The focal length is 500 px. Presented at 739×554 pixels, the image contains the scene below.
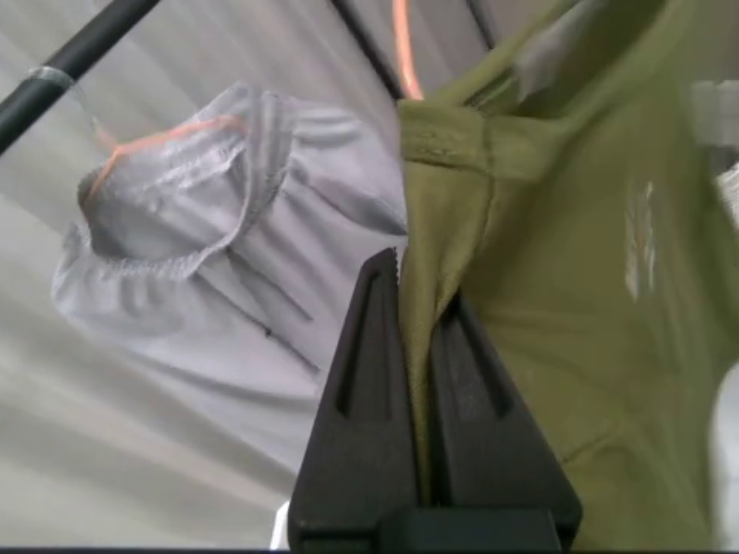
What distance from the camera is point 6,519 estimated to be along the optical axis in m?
0.912

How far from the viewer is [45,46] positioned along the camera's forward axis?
0.911 meters

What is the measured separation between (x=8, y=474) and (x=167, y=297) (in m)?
0.682

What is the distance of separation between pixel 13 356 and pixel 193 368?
51.8 cm

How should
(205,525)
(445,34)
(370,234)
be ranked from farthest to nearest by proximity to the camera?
(445,34) > (205,525) > (370,234)

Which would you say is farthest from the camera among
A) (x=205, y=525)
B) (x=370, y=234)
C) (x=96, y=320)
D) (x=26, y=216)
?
(x=205, y=525)

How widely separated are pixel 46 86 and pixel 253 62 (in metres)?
0.894

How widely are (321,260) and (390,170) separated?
119mm

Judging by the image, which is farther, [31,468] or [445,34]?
[445,34]

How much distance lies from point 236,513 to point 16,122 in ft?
3.739

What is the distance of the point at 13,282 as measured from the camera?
0.898 meters

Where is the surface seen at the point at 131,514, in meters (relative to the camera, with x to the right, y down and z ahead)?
(-0.521, 0.522, 1.076)

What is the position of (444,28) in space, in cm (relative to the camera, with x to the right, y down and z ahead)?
(24.4, -81.5, 163.9)

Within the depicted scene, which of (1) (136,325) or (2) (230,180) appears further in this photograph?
(1) (136,325)

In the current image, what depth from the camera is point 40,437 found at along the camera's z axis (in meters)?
0.943

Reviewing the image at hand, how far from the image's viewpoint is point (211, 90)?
1139 millimetres

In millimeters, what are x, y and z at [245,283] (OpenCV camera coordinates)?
(-133, 7, 534)

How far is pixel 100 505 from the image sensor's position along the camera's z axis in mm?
1030

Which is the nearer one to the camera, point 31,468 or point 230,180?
point 230,180

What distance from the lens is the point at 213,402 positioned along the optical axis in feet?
2.241

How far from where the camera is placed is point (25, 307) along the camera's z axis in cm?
91.3

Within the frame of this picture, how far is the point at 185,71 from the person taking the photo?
110.3cm

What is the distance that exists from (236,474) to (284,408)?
0.680 meters
